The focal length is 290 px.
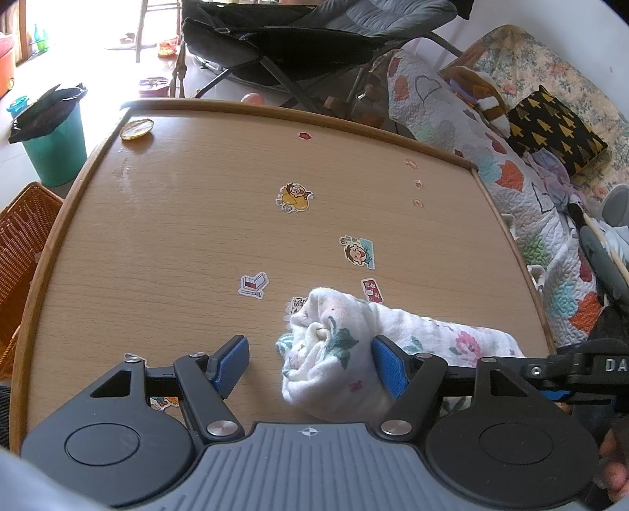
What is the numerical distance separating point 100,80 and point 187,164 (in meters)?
1.571

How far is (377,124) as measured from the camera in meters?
1.135

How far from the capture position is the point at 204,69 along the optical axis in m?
1.210

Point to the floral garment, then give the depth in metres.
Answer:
[354, 346], 0.128 metres

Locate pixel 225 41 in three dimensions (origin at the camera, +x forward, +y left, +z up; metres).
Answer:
(0.480, 0.189, 0.503)

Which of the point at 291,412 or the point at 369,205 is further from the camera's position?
the point at 369,205

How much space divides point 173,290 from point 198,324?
28mm

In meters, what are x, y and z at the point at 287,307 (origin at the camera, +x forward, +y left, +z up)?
(0.185, 0.015, -0.022)

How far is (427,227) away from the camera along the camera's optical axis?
27.1cm

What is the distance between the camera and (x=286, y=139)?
0.916ft

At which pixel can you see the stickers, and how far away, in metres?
(295, 199), 0.237 metres

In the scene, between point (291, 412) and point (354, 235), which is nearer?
point (291, 412)

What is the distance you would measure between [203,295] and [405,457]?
15.2cm

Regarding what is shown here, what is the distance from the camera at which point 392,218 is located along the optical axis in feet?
0.853

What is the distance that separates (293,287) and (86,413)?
0.151 meters

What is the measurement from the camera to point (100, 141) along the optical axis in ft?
0.680

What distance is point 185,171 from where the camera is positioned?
0.220 m

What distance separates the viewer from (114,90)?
0.975 meters

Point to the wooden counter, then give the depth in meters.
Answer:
(177,236), 0.188 meters

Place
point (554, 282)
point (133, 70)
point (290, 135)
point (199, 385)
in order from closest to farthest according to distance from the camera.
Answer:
point (199, 385) → point (290, 135) → point (554, 282) → point (133, 70)
